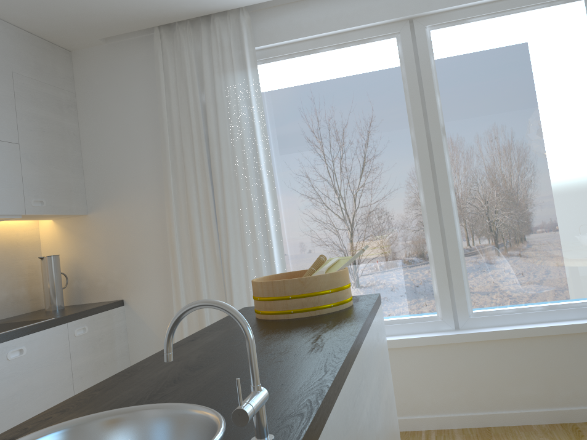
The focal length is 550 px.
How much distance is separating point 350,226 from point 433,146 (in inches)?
28.1

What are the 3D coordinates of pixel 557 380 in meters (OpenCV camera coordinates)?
(1.48, 0.90, 3.09)

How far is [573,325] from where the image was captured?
9.90 feet

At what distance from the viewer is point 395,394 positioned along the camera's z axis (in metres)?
3.29

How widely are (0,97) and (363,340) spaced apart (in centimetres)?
260

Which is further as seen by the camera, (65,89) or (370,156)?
(65,89)

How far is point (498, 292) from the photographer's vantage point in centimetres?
324

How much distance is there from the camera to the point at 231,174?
3.43m

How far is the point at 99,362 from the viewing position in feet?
11.0

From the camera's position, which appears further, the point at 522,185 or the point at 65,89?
the point at 65,89

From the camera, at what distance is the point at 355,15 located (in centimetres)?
332

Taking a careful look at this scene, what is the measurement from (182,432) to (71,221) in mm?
3079

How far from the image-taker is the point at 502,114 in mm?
3222

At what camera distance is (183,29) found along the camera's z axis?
11.6 ft

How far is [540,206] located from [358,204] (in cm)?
107

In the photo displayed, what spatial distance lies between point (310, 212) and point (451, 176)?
0.90m

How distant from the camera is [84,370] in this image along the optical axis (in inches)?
127

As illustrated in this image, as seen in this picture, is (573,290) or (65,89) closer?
(573,290)

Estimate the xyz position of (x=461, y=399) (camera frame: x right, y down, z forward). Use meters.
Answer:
(0.98, 1.04, 3.21)

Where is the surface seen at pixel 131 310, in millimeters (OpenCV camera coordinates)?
(-1079, 601, 3690)

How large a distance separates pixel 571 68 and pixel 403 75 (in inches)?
38.1
